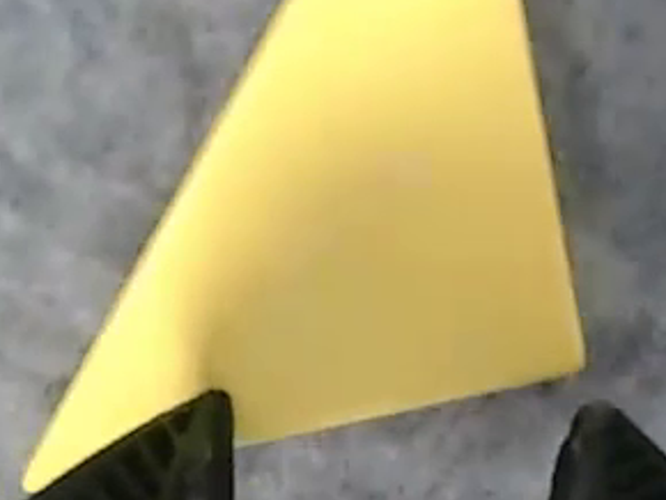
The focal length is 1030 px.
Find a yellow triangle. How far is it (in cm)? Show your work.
Position in the image: (354, 260)
Endpoints: (234, 93), (568, 278)
Apparent span = √((568 - 234)² + (278 - 93)²) = 382 px
Physical span ≈ 4.2 cm
Depth = focal length · physical span / apparent span = 1030 · 4.2 / 382 = 11.3 cm
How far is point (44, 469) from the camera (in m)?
0.135
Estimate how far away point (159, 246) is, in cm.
11.8
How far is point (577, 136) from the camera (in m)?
0.114
